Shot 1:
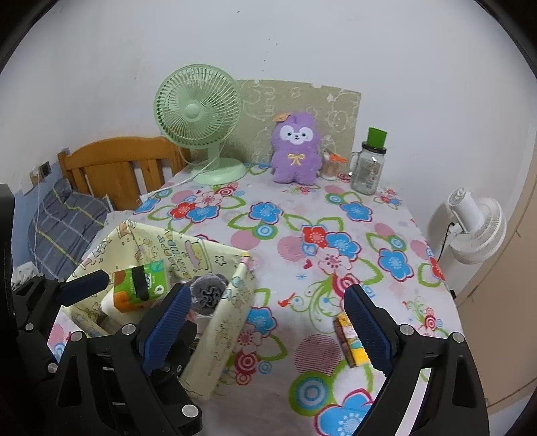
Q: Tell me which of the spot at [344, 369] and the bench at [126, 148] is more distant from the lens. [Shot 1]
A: The bench at [126, 148]
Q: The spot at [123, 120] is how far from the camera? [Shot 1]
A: 23.8 inches
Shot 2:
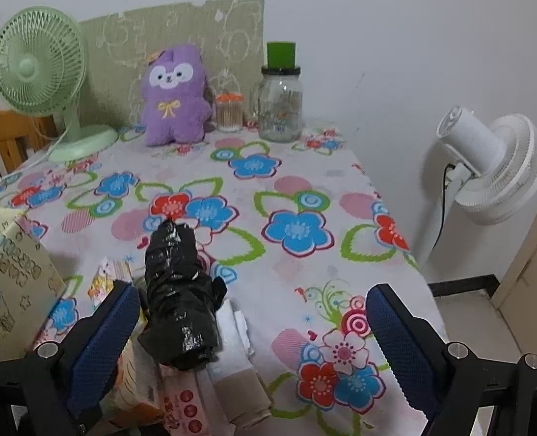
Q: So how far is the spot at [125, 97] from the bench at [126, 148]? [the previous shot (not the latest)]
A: 8.5 inches
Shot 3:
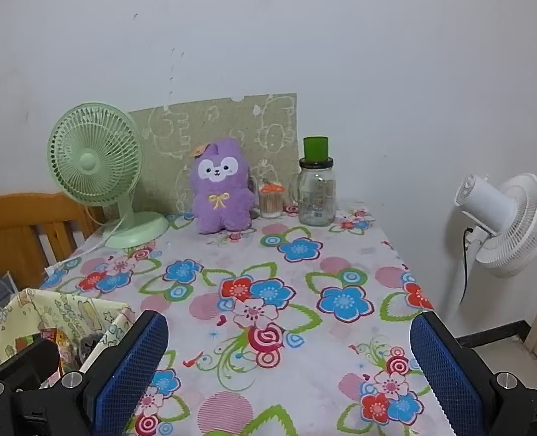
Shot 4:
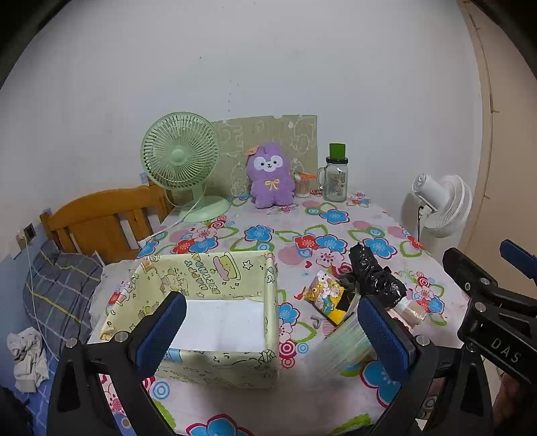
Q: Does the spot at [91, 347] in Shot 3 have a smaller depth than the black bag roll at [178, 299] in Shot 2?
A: No
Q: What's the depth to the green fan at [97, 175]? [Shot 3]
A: 21.2 inches
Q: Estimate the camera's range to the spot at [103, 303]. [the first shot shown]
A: 7.6 inches
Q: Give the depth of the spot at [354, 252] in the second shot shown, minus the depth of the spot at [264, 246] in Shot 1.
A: -1.9 inches
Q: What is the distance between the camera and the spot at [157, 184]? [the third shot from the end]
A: 16.6 inches
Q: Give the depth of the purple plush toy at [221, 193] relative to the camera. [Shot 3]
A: 25.8 inches
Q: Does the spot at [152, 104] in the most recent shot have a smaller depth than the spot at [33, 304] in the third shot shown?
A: No
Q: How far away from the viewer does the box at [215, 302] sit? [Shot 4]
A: 11.9 inches
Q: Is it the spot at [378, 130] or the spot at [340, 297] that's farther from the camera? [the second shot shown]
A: The spot at [378, 130]
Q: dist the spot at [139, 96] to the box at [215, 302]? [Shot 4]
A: 29.5 inches
